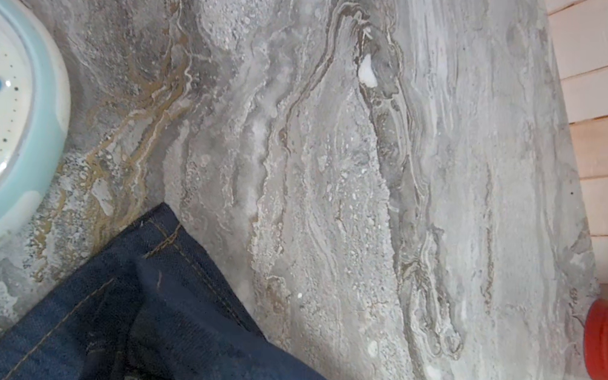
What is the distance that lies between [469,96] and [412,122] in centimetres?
8.6

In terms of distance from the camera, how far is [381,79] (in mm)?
319

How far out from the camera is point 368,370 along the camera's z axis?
287 mm

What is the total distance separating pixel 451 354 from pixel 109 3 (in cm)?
34.0

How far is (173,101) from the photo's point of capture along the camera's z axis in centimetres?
20.5

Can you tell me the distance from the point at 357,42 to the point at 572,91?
36.0 centimetres

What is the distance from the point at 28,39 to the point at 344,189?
0.663 feet

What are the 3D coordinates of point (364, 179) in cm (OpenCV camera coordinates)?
(3.8, -0.5, 29.8)

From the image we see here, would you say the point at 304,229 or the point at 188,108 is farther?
the point at 304,229

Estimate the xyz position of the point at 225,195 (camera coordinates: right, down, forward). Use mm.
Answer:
(-45, 4, 221)

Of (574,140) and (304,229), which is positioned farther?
(574,140)

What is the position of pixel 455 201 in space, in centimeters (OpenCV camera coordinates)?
(12.0, 1.1, 37.2)

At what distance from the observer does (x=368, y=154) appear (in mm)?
304

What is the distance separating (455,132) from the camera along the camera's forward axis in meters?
0.379

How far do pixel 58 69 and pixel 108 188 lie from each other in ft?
0.182

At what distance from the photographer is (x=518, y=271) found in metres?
0.435

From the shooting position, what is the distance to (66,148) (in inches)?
6.57

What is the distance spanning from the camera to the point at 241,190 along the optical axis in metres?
0.229

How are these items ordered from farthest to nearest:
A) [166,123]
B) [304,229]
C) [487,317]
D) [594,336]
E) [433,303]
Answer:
[594,336] > [487,317] > [433,303] > [304,229] > [166,123]

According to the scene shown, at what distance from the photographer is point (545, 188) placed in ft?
1.589

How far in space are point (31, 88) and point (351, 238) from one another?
21.0cm

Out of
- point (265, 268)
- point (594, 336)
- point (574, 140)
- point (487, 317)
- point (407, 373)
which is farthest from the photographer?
point (574, 140)
